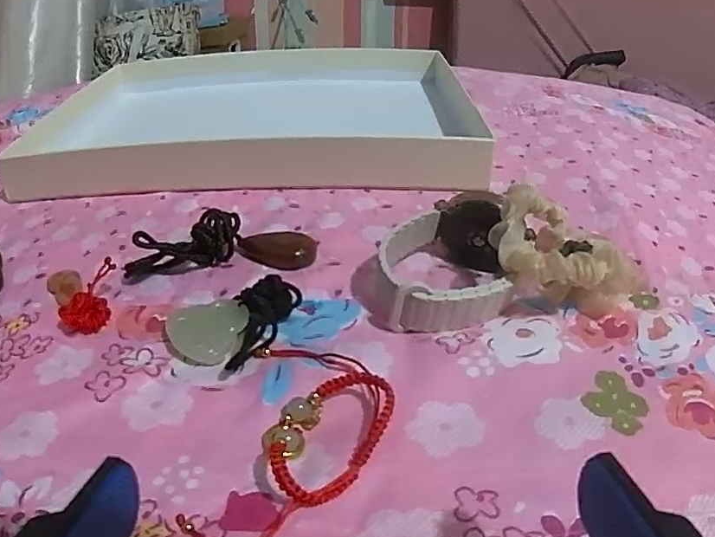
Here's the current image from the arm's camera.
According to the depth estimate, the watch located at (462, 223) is 0.244 meters from the camera.
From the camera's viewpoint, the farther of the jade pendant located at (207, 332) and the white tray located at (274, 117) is the white tray.
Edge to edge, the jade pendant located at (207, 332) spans 0.032 meters.
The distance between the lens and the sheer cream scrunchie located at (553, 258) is 0.214 meters.
